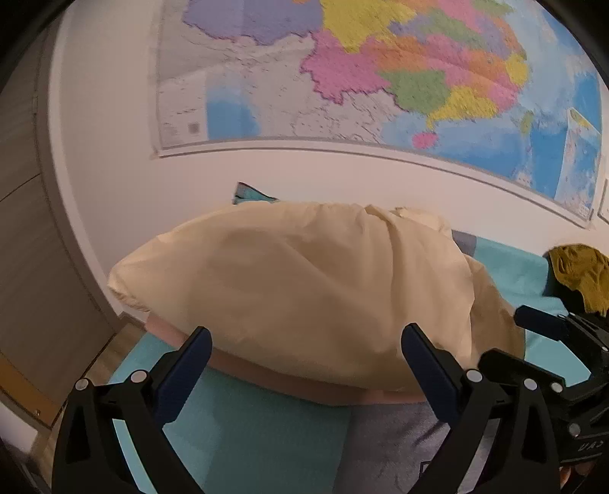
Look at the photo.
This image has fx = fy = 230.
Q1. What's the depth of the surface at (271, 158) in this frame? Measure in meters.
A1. 0.351 meters

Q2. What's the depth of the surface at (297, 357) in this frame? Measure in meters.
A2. 0.145 meters

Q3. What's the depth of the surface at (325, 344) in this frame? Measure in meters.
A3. 0.144 meters

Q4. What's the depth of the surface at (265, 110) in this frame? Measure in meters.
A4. 0.303 meters

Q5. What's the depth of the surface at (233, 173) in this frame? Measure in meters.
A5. 0.384 meters

